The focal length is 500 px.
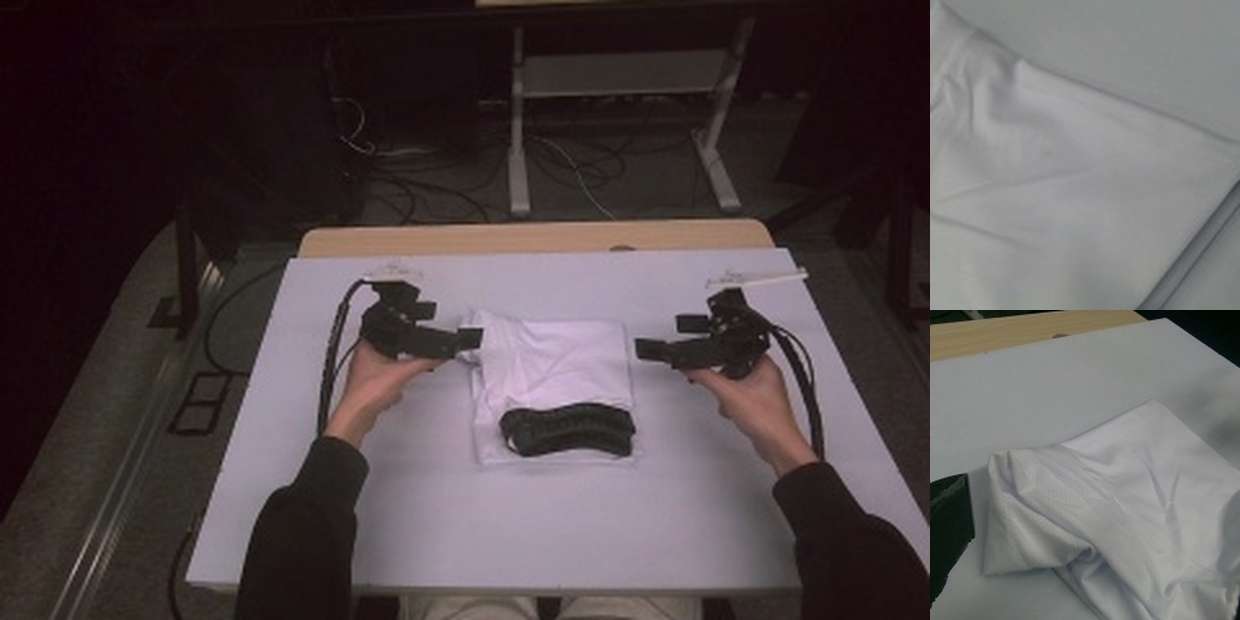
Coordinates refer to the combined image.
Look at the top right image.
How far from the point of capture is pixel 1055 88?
255mm

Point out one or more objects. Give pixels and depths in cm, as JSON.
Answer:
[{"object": "garment", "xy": [1002, 234], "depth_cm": 20.7}]

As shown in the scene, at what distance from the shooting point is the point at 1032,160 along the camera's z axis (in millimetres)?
228

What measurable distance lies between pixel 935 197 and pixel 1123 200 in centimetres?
8.9

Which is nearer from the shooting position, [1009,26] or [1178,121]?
[1178,121]

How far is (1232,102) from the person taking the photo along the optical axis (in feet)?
0.727

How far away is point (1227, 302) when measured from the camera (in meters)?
0.167

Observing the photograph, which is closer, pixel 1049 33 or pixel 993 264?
pixel 993 264

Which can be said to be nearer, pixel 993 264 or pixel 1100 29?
pixel 993 264

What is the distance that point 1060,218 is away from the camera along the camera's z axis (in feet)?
0.670

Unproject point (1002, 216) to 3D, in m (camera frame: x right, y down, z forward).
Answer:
(-0.035, 0.026, 0.212)

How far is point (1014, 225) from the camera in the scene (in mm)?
208

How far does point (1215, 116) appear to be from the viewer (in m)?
0.218

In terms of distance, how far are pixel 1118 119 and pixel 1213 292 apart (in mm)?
91

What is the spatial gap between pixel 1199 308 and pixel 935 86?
0.194 metres

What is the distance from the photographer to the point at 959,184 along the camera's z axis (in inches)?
9.12

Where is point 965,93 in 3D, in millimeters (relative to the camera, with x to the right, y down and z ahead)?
(-66, -33, 275)
